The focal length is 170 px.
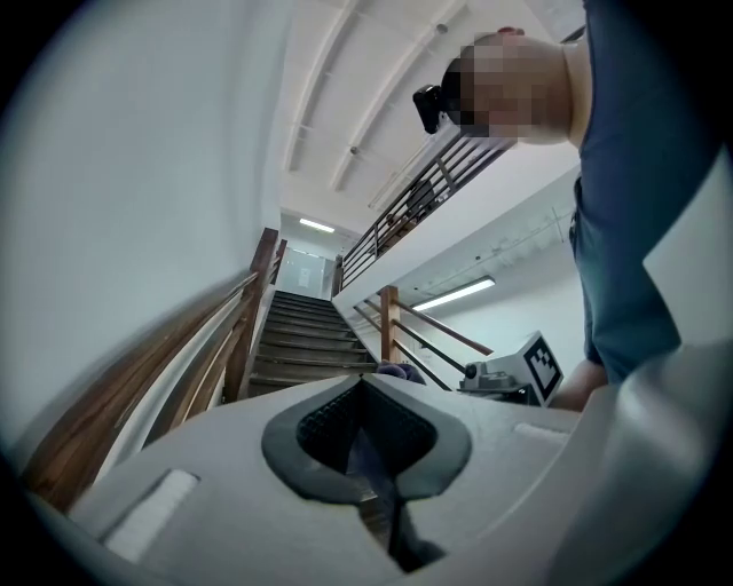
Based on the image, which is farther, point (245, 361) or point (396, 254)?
point (396, 254)

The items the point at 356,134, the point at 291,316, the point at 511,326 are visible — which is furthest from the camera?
the point at 356,134

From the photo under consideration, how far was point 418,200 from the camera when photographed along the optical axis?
1898 mm

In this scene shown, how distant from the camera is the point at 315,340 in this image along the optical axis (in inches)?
73.10

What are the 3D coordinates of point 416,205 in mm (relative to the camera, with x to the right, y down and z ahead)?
(629, -1068, 1963)

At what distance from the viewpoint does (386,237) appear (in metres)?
2.393

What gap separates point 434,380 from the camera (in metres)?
1.211

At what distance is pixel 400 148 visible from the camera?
3.253m

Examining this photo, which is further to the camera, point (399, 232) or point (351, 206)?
point (351, 206)

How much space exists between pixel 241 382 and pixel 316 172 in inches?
187.13

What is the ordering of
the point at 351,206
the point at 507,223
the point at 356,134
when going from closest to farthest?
the point at 507,223 → the point at 356,134 → the point at 351,206

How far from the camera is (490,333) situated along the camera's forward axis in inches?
71.24

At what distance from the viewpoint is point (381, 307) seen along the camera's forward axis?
1909 millimetres

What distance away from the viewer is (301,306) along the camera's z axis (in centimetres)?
266.8

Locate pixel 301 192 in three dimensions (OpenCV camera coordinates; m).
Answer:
(-1.672, -2.603, 4.038)

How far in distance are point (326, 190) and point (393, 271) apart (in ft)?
12.873

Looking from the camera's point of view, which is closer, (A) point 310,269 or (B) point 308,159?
(B) point 308,159

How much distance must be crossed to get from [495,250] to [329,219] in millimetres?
3853

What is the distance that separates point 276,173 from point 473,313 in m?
2.634

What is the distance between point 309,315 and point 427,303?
163.5 cm

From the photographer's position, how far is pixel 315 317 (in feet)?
7.951

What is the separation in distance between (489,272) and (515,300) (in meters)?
0.461

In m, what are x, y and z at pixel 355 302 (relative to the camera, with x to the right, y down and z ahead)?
(-0.142, 0.162, 2.486)
